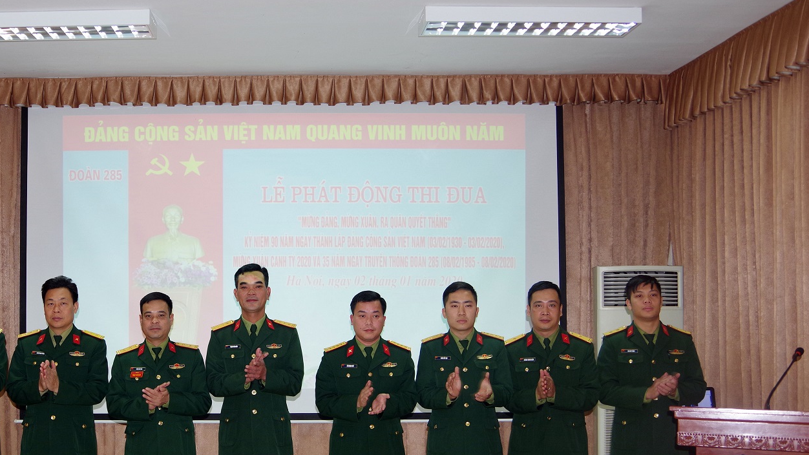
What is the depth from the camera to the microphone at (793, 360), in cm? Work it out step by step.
Edges: (802, 347), (764, 409)
Physical size across the line of sight: about 29.8 cm
Size in the image = sqrt((802 - 764)^2 + (409 - 347)^2) = 73 px
Focal length: about 1000 px
Depth = focal length * physical size / size in the image = 1000 * 29.8 / 73 = 408.2 cm
